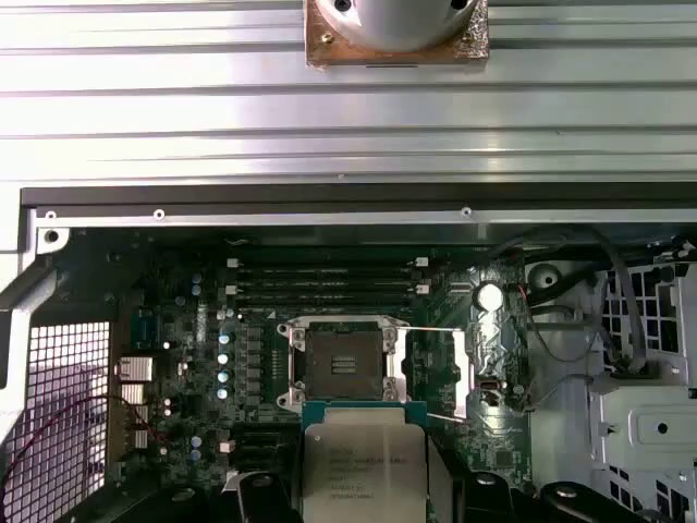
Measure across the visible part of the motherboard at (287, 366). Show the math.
Physical span: about 30.1 cm
Edge pixels: (120, 367), (527, 366)
Apparent span = sqrt((527 - 120)^2 + (367 - 366)^2) = 407 px
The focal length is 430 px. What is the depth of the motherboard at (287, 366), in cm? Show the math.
Distance from the camera = focal length * physical span / apparent span = 430 * 30.1 / 407 = 31.8 cm
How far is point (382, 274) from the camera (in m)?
0.335
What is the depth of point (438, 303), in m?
0.336
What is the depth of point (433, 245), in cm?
33.8
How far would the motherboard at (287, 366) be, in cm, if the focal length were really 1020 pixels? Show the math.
Distance from the camera = focal length * physical span / apparent span = 1020 * 30.1 / 407 = 75.4 cm
